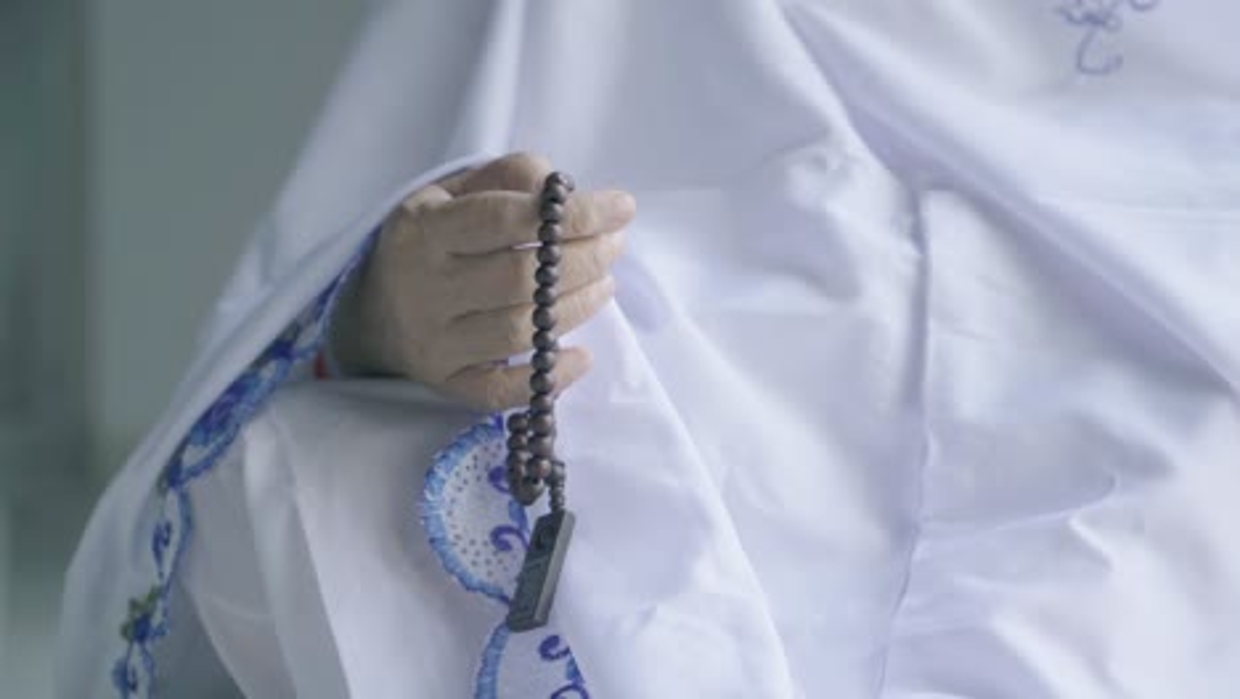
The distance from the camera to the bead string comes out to 0.979m.
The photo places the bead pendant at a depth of 0.962m.
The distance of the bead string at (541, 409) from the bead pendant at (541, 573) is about 0.062m.
